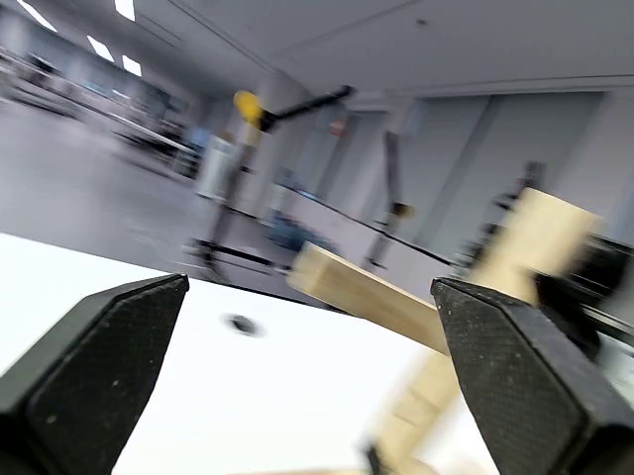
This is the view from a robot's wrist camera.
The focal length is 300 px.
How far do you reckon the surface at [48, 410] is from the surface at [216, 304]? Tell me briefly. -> Looks like 463 mm.
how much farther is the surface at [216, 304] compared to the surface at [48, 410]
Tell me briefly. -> About 444 mm further away.
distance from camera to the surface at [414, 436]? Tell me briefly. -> Looks like 243 mm.
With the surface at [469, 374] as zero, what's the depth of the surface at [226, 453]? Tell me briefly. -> by 181 mm
